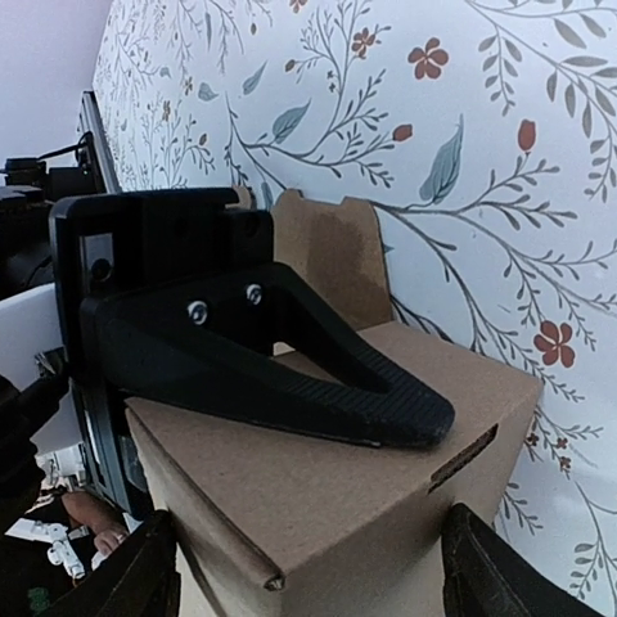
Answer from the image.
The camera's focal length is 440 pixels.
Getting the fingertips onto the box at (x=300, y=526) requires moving 0.002 m left, 0.022 m up and 0.014 m back.
